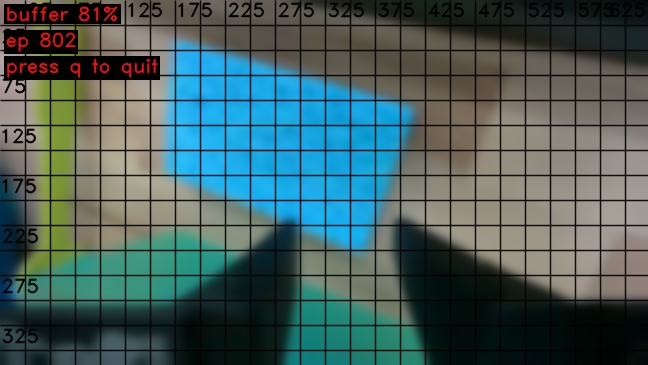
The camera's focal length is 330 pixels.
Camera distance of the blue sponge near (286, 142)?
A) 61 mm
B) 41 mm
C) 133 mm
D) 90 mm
C

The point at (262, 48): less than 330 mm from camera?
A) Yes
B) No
A

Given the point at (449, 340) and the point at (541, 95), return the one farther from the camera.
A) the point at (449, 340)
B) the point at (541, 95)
B

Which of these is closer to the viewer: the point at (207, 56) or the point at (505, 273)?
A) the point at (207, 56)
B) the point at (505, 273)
B

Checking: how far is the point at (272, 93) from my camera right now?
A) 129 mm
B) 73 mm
A

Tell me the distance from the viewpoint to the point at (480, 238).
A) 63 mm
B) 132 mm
B

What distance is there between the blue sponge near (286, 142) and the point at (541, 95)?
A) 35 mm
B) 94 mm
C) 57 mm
B

